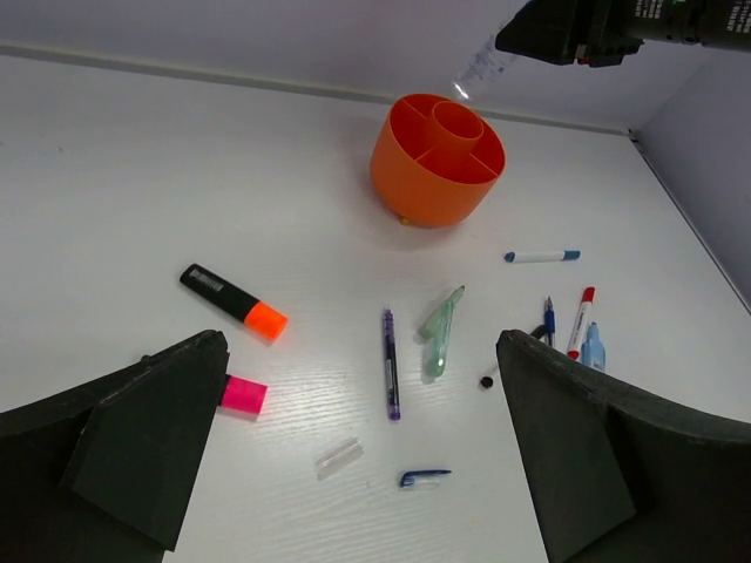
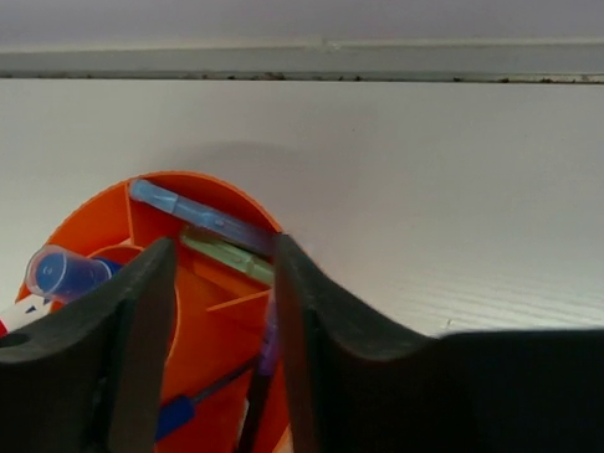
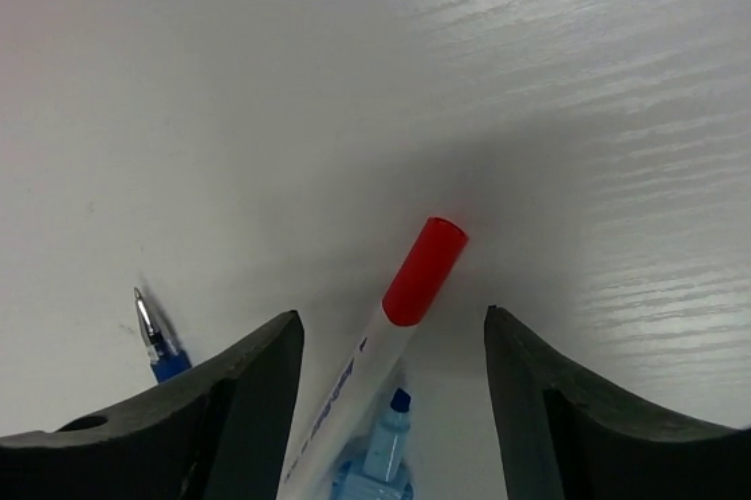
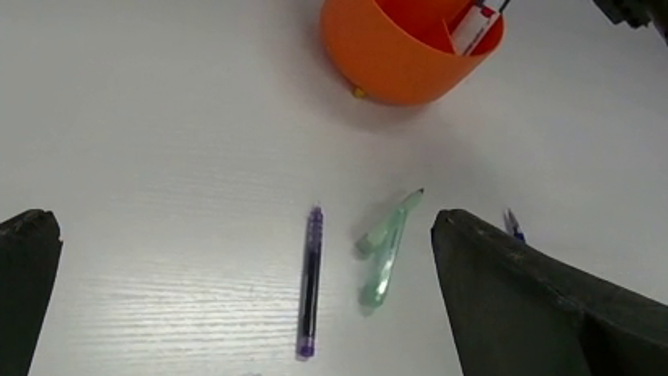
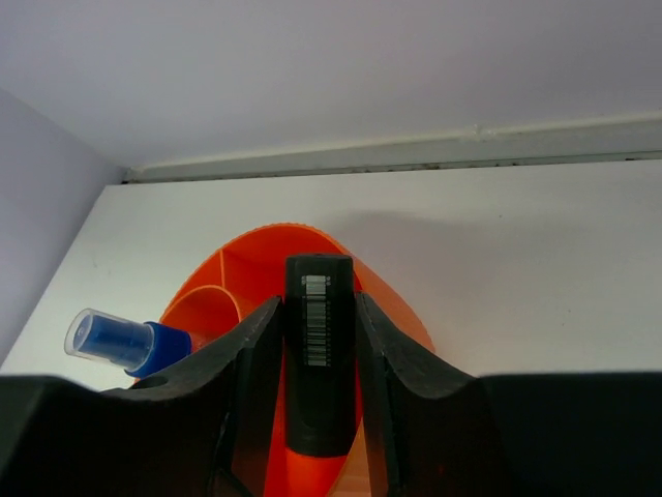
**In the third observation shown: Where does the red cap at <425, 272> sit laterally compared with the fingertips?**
right: 0.9 cm

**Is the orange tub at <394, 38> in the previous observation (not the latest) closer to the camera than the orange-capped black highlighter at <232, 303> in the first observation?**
no

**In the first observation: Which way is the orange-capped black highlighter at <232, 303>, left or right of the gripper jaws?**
left

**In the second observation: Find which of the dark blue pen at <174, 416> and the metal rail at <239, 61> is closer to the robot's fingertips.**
the dark blue pen

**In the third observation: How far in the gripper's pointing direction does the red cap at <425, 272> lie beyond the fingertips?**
~0.9 cm

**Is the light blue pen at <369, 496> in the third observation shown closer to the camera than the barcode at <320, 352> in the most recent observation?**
no

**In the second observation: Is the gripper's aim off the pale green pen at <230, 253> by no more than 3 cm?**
no

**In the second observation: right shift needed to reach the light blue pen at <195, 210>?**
no

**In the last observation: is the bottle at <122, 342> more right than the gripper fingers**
no

